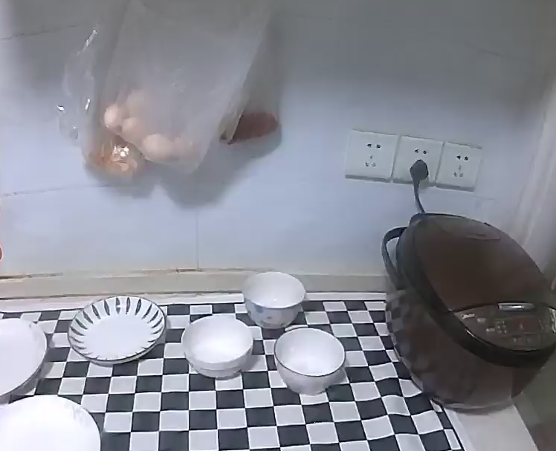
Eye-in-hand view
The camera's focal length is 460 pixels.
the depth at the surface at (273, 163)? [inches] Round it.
31 in from the camera.
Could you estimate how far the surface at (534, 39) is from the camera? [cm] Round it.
Roughly 69 cm from the viewpoint.
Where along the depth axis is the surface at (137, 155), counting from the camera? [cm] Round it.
It's 70 cm away.
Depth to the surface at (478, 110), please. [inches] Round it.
It's about 30 in away.
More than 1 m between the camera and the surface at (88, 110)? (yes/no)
No
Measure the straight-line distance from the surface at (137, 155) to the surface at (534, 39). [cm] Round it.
They're about 72 cm apart.
